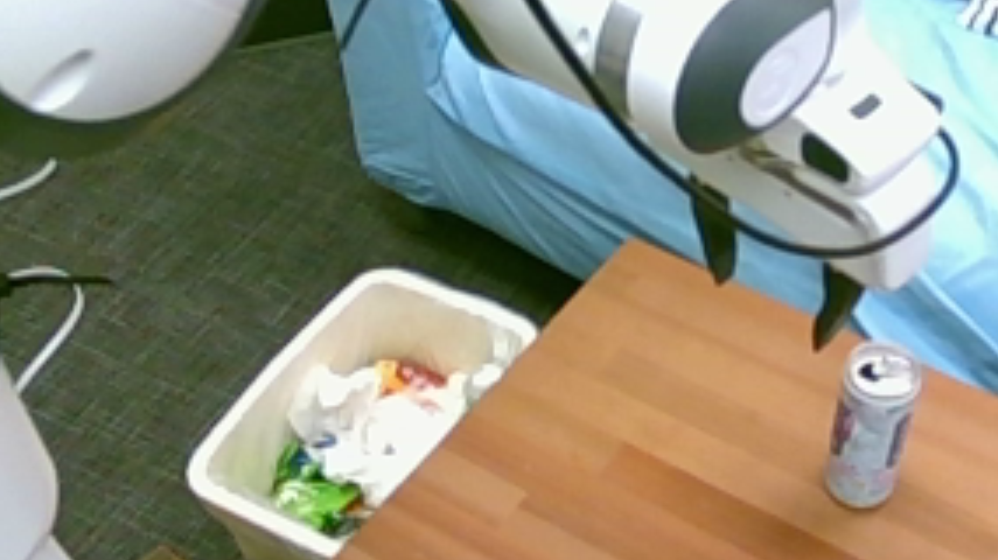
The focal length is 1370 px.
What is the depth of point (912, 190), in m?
0.735
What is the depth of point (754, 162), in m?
0.803
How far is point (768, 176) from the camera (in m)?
0.800
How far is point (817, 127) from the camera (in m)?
0.717
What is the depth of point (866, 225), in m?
0.753
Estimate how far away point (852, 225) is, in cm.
76.4
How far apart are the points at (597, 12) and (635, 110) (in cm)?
4.9
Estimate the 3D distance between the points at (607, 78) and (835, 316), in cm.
27.2
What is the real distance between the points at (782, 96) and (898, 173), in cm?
11.6
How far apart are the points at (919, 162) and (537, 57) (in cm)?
22.0
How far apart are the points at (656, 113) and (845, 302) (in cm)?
25.6
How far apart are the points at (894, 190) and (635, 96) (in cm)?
17.3
